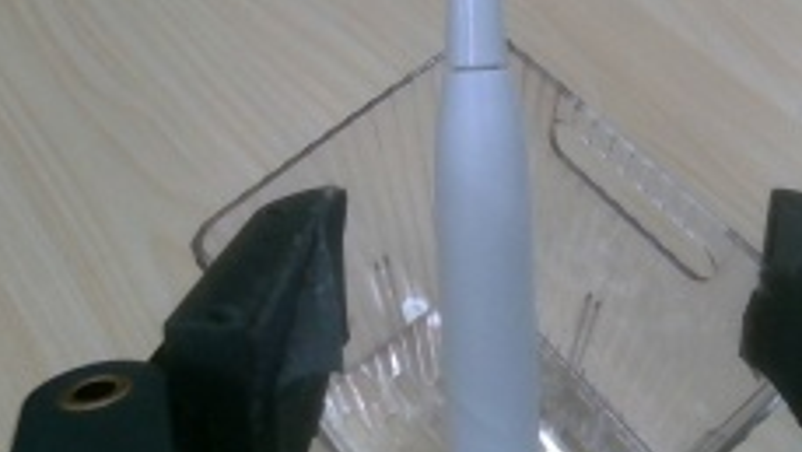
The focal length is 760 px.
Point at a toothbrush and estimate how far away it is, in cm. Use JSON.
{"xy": [485, 247], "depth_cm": 18.2}
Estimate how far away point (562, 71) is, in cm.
34.2
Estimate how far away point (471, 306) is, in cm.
18.4
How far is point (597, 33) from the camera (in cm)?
35.6
